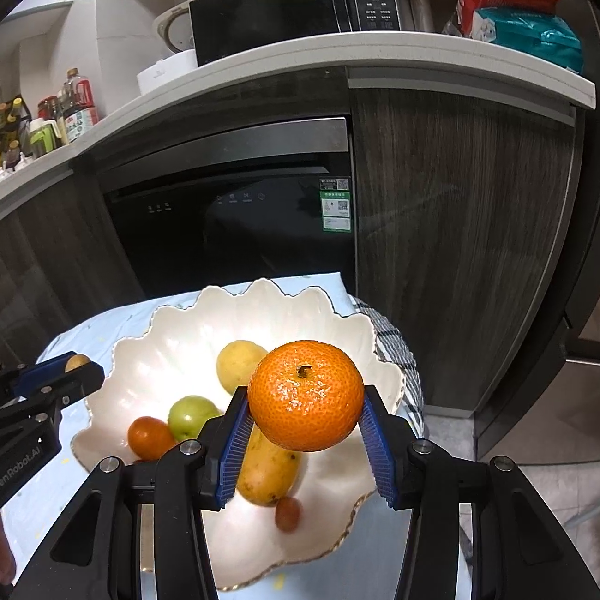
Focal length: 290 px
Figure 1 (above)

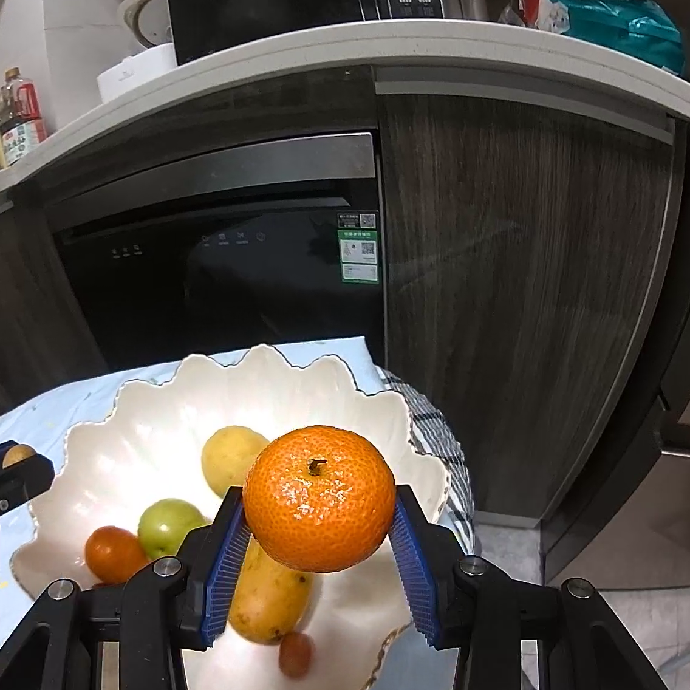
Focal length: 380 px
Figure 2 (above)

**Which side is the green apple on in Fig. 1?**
Left

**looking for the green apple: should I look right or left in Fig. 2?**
Left

